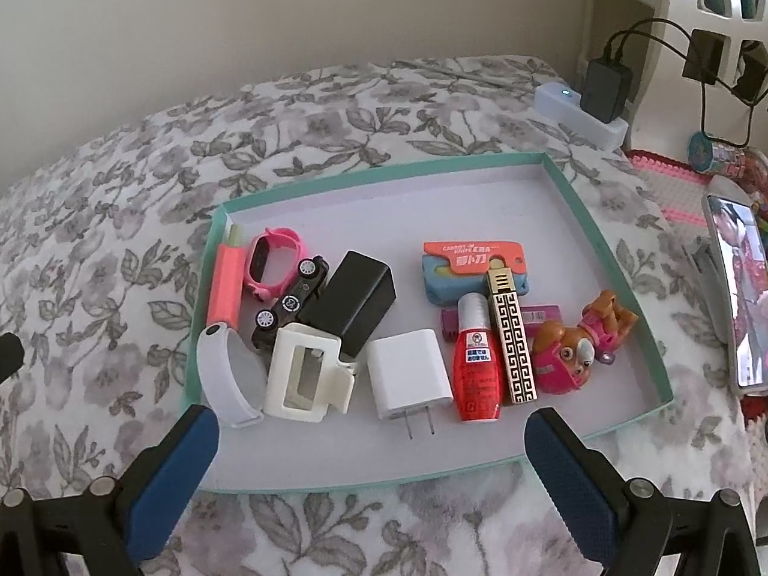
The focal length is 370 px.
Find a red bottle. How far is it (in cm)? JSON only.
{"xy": [474, 371], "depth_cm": 19.3}
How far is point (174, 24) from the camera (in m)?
0.429
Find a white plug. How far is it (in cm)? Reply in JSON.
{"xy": [408, 382], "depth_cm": 19.2}
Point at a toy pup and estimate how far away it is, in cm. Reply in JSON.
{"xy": [577, 350], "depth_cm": 17.8}
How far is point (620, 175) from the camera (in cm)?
30.1
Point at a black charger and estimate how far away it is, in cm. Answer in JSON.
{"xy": [356, 300], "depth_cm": 21.0}
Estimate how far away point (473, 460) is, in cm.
18.9
